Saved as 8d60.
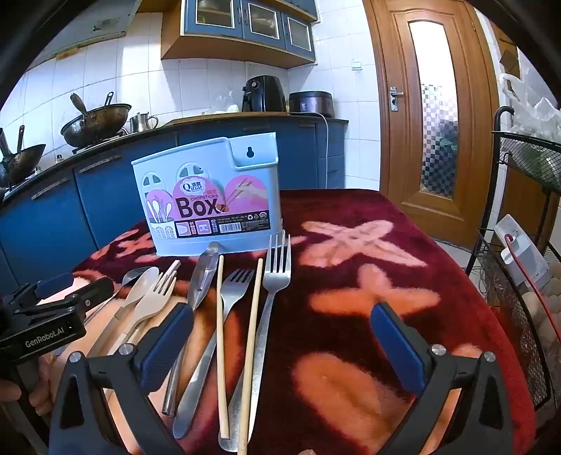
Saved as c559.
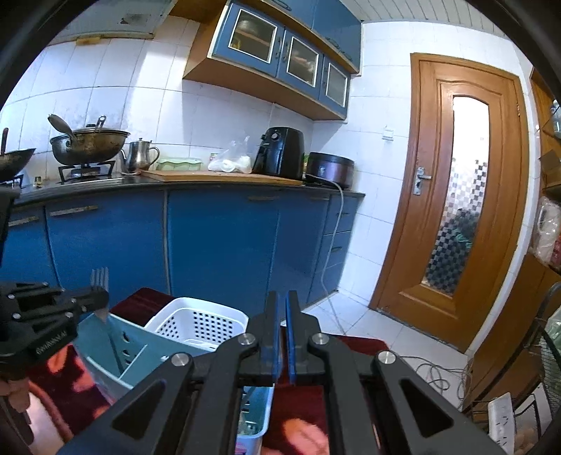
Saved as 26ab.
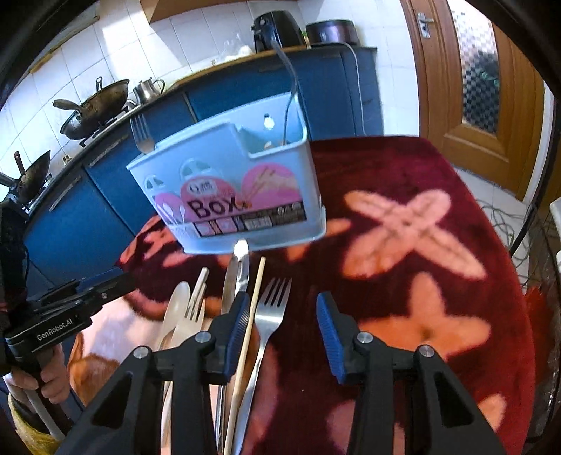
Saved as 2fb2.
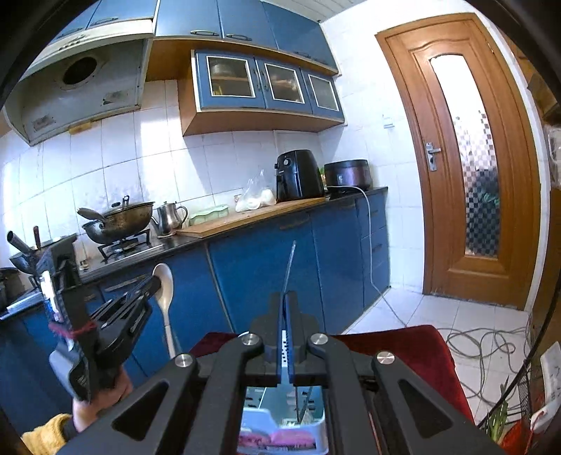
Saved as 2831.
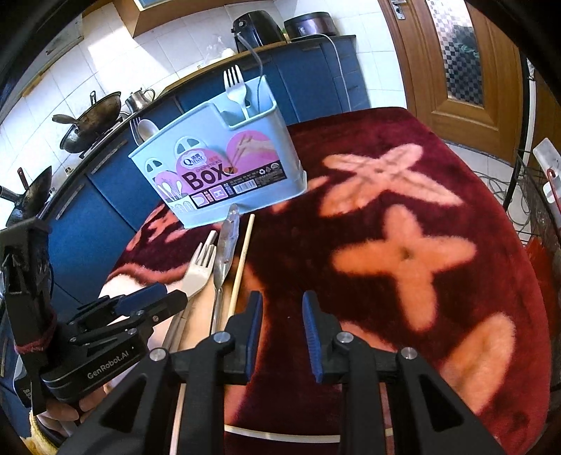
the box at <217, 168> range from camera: 217 mm
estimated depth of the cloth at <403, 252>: 140 mm
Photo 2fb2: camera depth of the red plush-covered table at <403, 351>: 322 mm
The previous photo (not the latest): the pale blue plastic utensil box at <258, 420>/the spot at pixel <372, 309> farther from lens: the spot at pixel <372, 309>
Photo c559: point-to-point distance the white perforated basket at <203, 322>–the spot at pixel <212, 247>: 443 mm
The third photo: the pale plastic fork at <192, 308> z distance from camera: 186 mm
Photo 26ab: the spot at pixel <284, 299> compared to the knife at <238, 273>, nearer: the spot at pixel <284, 299>
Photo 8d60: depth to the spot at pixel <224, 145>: 207 mm
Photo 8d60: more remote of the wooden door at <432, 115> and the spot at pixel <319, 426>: the wooden door at <432, 115>
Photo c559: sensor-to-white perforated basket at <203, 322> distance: 307 mm
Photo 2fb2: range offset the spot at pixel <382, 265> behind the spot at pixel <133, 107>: 641 mm
